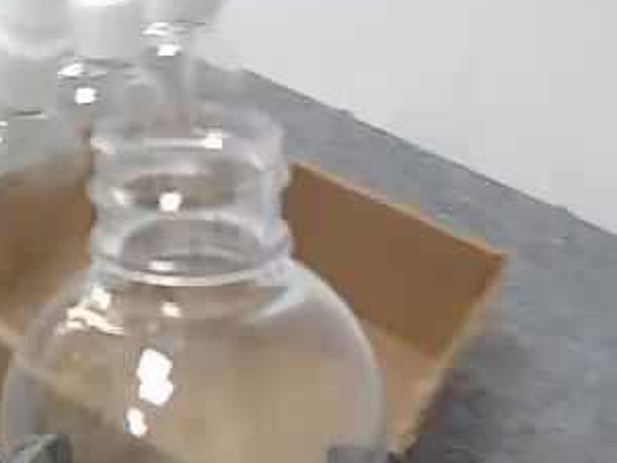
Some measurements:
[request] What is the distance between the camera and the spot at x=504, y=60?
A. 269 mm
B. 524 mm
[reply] B
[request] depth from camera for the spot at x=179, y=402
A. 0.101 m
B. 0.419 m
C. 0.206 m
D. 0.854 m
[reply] A
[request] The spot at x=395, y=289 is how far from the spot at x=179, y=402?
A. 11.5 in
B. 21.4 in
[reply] A
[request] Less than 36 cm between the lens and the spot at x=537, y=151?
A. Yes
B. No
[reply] B
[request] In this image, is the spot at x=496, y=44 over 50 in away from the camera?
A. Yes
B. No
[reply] B
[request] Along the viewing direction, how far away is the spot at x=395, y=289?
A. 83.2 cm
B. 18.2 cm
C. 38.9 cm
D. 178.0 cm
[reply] C
